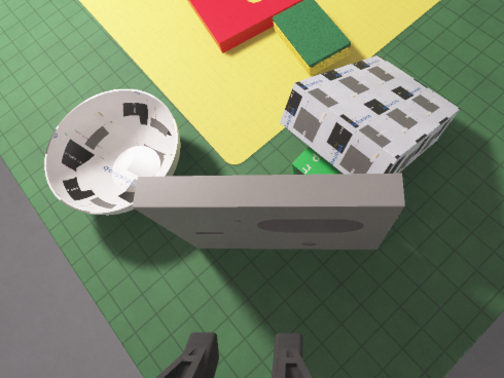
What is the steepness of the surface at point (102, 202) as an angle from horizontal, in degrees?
48

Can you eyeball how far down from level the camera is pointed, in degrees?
67

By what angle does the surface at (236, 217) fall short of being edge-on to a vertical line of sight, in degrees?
0

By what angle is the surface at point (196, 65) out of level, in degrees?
0

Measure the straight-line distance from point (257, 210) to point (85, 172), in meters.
0.298

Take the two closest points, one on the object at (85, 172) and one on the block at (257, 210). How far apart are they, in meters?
0.043

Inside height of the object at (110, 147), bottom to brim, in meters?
0.064

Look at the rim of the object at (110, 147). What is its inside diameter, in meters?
0.155

